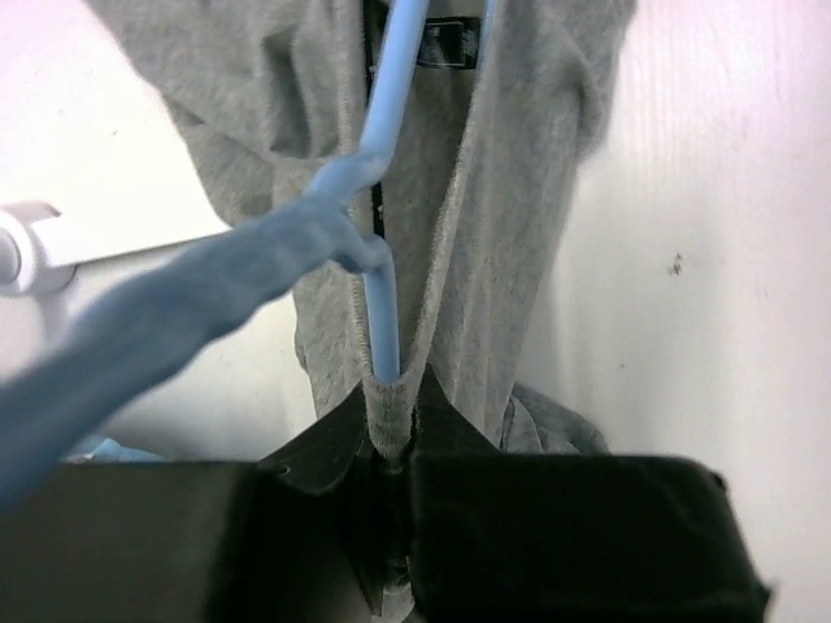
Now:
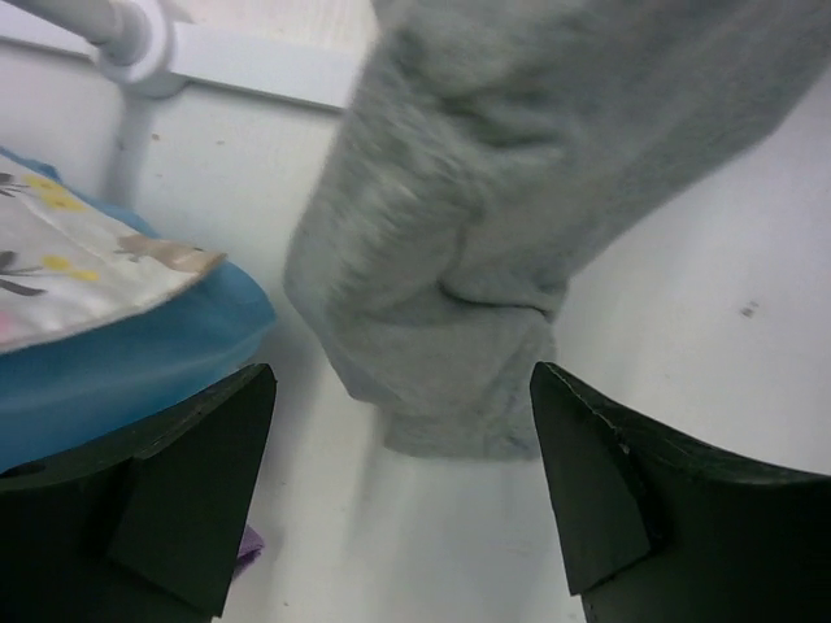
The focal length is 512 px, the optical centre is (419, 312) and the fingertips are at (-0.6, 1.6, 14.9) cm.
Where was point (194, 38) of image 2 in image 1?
[53, 231]
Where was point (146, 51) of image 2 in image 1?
[20, 260]
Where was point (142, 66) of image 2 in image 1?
[23, 274]
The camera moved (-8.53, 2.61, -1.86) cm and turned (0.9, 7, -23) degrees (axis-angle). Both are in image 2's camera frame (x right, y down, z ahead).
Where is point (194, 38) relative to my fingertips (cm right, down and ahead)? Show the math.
In image 1: (53, 231)
Lens distortion: small
Without the rotation = (53, 231) rotated by (-0.9, -7, 23) degrees = (21, 70)
Parallax in x = 21 - 194 = -173 px
Pixels from centre = 21 - 419 = -398 px
Depth = (focal length × move right - pixels from centre × move ahead) / parallax = (512 × (-8.53) - (-398) × (-1.86)) / (-173) = (-4367.36 - 740.28) / (-173) = -5107.64 / (-173) = 29.5 cm
Right of the camera ≈ -13.1 cm
Down from the camera ≈ -16.0 cm
From the fingertips = (right, down, depth) - fingertips = (-13.1, -16.0, 29.5) - (-0.6, 1.6, 14.9) = (-12.5, -17.6, 14.6) cm
Between the fingers? no
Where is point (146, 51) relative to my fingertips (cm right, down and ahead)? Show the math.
In image 1: (20, 260)
Lens distortion: small
Without the rotation = (20, 260) rotated by (-0.9, -7, 23) degrees = (-29, 82)
Parallax in x = -29 - 146 = -175 px
Pixels from centre = -29 - 419 = -448 px
Depth = (focal length × move right - pixels from centre × move ahead) / parallax = (512 × (-8.53) - (-448) × (-1.86)) / (-175) = (-4367.36 - 833.28) / (-175) = -5200.64 / (-175) = 29.7 cm
Right of the camera ≈ -16.1 cm
Down from the camera ≈ -15.3 cm
From the fingertips = (right, down, depth) - fingertips = (-16.1, -15.3, 29.7) - (-0.6, 1.6, 14.9) = (-15.5, -16.9, 14.8) cm
Between the fingers? no
